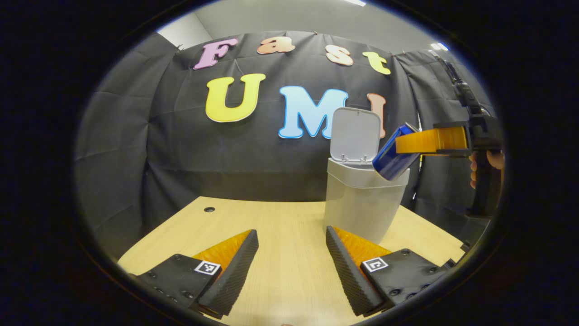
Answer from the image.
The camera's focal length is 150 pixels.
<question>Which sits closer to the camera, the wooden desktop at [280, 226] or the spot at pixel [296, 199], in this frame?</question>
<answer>The wooden desktop at [280, 226].</answer>
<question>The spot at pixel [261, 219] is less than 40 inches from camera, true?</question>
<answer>Yep.</answer>
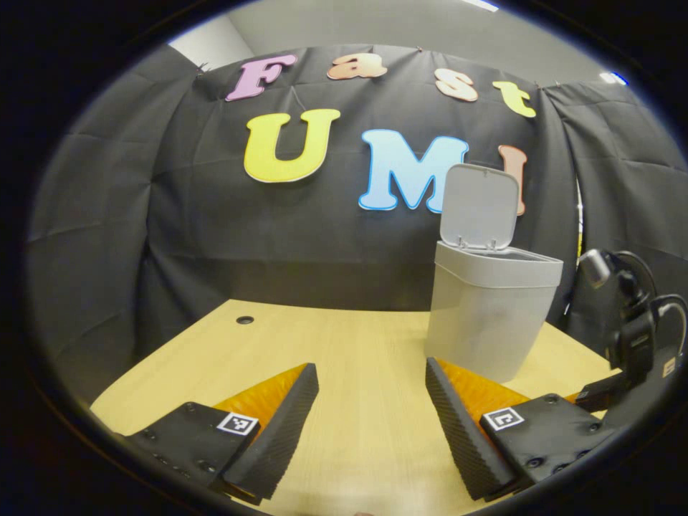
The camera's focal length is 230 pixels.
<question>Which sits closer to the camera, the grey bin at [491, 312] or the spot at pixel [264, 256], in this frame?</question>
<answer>The grey bin at [491, 312].</answer>
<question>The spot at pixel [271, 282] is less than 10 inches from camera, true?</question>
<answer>Nope.</answer>
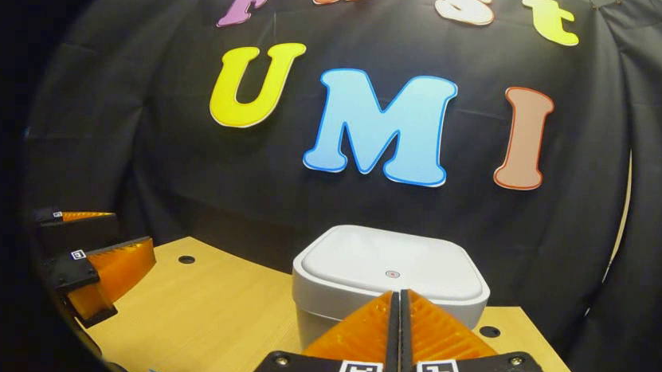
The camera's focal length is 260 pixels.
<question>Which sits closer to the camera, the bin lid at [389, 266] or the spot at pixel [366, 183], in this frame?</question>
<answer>The bin lid at [389, 266].</answer>
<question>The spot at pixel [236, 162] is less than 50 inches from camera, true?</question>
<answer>Yep.</answer>
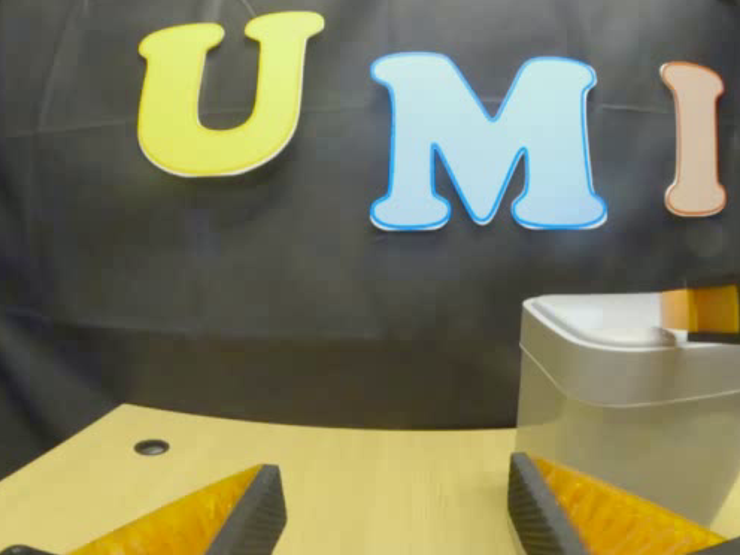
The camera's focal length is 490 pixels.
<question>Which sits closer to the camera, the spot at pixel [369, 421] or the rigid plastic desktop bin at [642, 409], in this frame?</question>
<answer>The rigid plastic desktop bin at [642, 409].</answer>
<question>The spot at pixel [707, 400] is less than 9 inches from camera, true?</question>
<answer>Nope.</answer>
